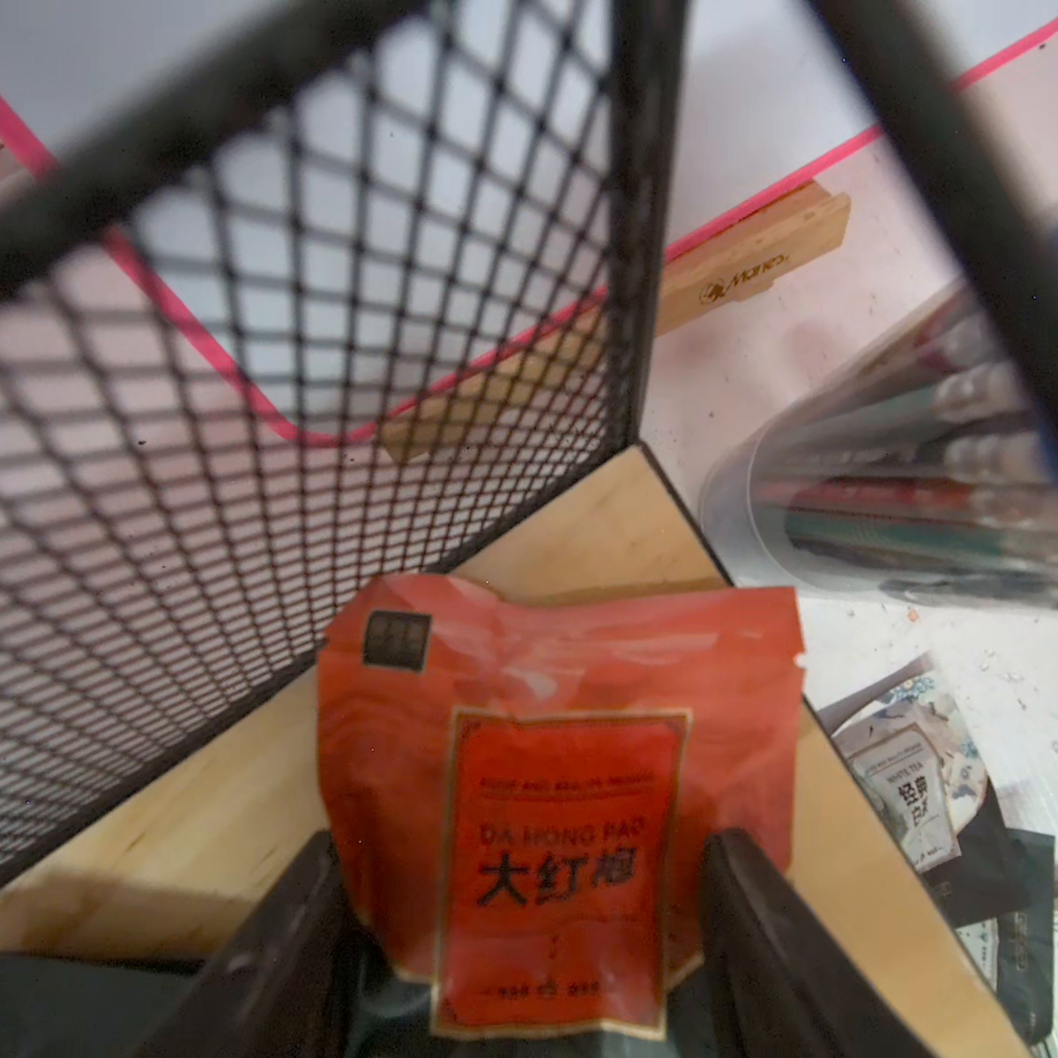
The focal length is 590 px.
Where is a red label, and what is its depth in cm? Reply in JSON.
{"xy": [548, 964], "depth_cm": 7.9}
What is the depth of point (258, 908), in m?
0.069
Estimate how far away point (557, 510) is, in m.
0.105
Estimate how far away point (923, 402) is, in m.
0.106
